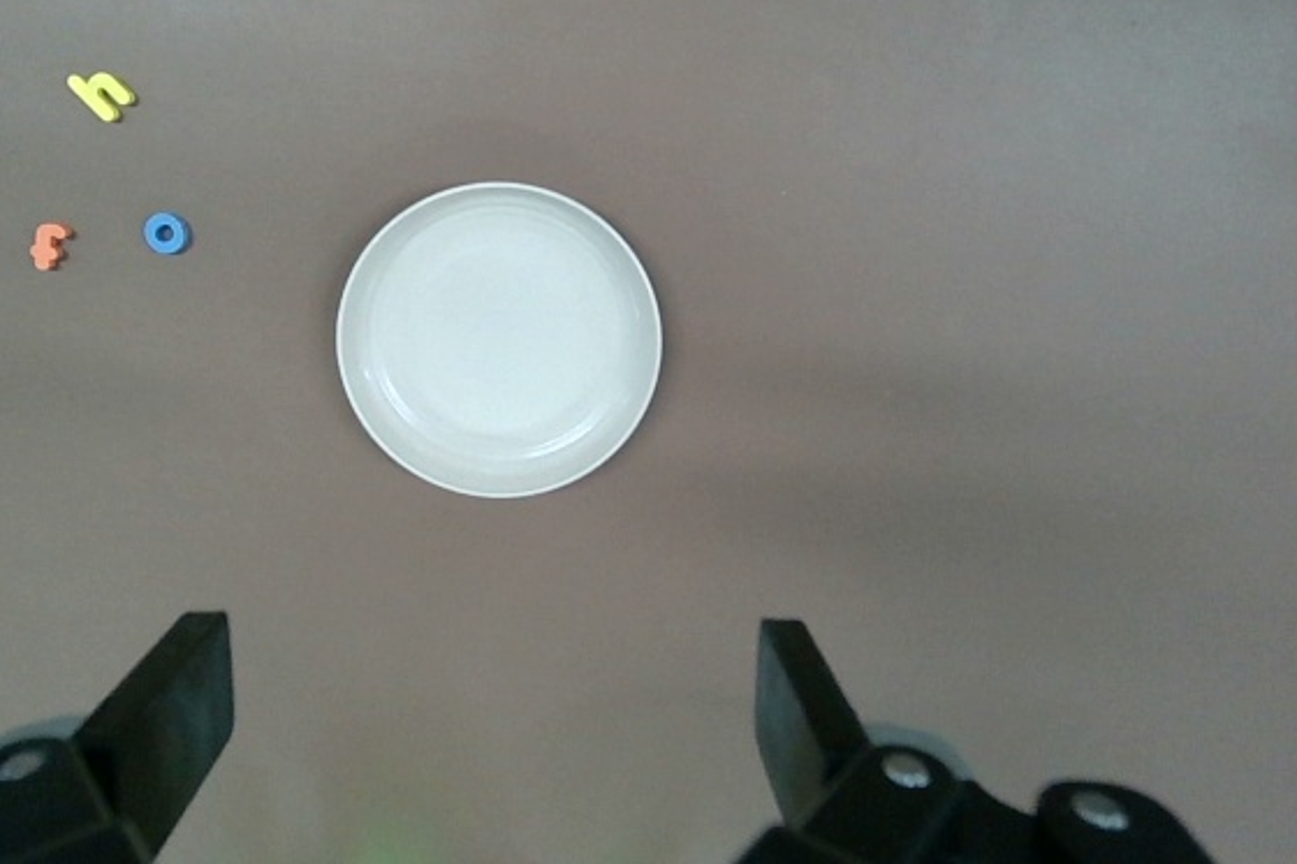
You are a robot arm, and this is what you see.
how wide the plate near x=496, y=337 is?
19.9 centimeters

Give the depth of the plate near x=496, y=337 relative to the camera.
56.6 centimeters

